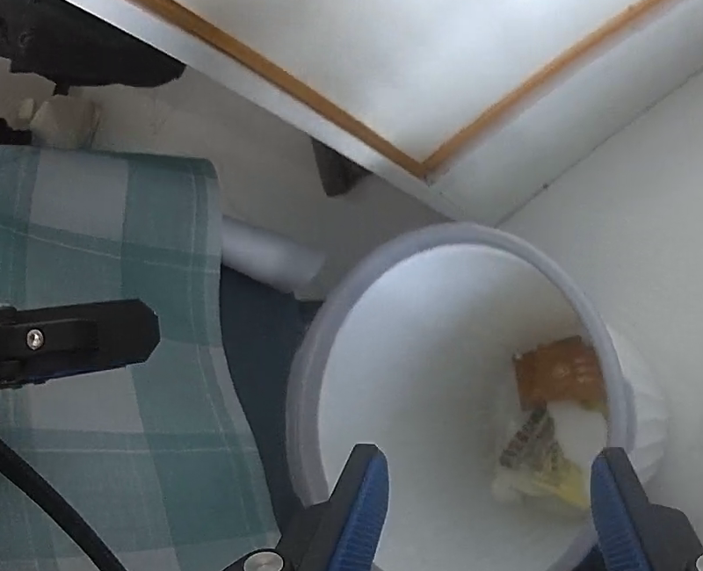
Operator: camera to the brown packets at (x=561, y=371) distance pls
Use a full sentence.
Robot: The picture puts the brown packets at (x=561, y=371) at a depth of 407mm.
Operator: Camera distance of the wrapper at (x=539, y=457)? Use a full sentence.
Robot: From where the picture was taken, the wrapper at (x=539, y=457) is about 397mm away.
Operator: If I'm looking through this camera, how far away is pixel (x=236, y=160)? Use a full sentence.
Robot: From where the picture was taken, pixel (x=236, y=160) is about 888mm away.
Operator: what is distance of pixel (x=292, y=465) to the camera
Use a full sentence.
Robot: From the viewpoint of this photo, pixel (x=292, y=465) is 315mm away.
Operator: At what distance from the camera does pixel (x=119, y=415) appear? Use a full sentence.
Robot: In this image, the depth of pixel (x=119, y=415) is roughly 299mm.
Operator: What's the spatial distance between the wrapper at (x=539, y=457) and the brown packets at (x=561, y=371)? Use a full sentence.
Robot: The real-world distance between the wrapper at (x=539, y=457) and the brown packets at (x=561, y=371) is approximately 72mm.
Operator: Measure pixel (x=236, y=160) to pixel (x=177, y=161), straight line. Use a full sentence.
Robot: From pixel (x=236, y=160) to pixel (x=177, y=161) it is 465mm.
